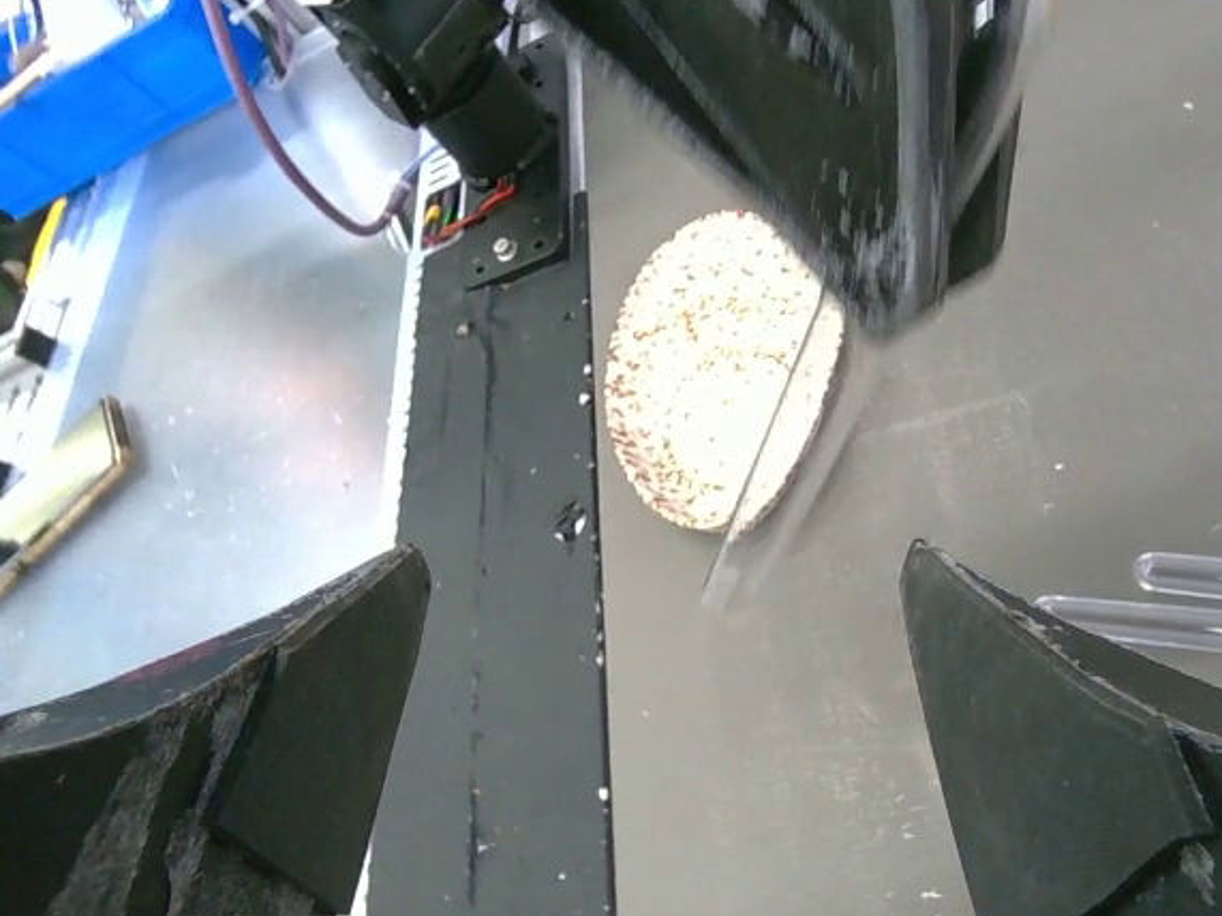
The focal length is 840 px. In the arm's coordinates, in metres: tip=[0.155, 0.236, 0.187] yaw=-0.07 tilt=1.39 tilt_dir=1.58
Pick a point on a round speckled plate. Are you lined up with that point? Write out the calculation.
Round speckled plate: at (720, 309)
Spot straight below the gripper: (871, 740)
Error right in the picture ≈ -0.049 m
Error up in the picture ≈ 0.198 m
Picture right, in the arm's axes = (cos(yaw), sin(yaw)) = (cos(-0.07), sin(-0.07)) = (0.998, -0.070)
Picture up, in the arm's axes = (-sin(yaw), cos(yaw)) = (0.070, 0.998)
Move = error right × picture right + error up × picture up = -0.049 × (0.998, -0.070) + 0.198 × (0.070, 0.998) = (-0.035, 0.201) m
Goal = tip + move = (0.155, 0.236) + (-0.035, 0.201) = (0.120, 0.437) m
Length of the move = √((-0.035)² + 0.201²) = 0.204 m
Lined up (within 0.02 m)? 0.204 ≥ 0.02, so no
